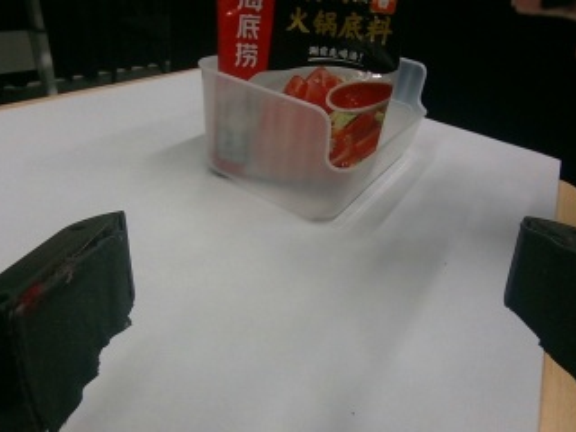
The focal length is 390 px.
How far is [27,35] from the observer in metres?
1.551

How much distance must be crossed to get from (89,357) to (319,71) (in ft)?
0.882

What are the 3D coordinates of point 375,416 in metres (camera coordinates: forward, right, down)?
(0.185, 0.041, 0.095)

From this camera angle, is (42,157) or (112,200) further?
(42,157)

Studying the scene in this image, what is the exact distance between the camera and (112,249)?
8.4 centimetres

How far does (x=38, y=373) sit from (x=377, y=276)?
23.0 centimetres

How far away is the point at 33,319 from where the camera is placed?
6.1 centimetres

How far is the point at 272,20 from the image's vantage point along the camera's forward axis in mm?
288

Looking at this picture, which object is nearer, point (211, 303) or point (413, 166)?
point (211, 303)

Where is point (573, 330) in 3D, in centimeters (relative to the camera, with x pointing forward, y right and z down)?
(6.9, 5.0, 2.0)

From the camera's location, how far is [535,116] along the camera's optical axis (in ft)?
2.367

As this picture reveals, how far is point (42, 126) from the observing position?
0.375 metres

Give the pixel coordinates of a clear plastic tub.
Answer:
(310, 170)

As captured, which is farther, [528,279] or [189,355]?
[189,355]

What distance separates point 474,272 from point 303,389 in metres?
0.167

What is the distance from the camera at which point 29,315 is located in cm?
6.0

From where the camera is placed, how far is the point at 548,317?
7.3 cm

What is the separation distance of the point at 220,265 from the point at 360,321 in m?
0.095
